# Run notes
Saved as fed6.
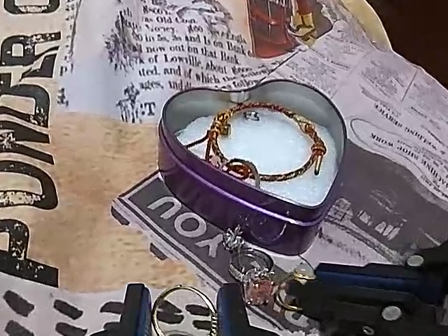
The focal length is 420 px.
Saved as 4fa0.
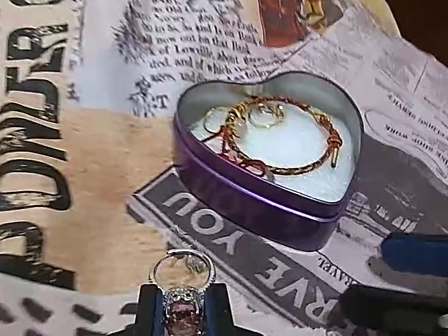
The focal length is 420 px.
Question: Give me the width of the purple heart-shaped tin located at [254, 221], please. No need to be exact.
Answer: 90 mm

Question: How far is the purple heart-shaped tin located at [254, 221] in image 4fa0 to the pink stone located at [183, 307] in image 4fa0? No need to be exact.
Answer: 75 mm

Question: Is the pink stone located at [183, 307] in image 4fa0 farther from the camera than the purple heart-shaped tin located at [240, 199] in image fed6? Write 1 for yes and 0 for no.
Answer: 0

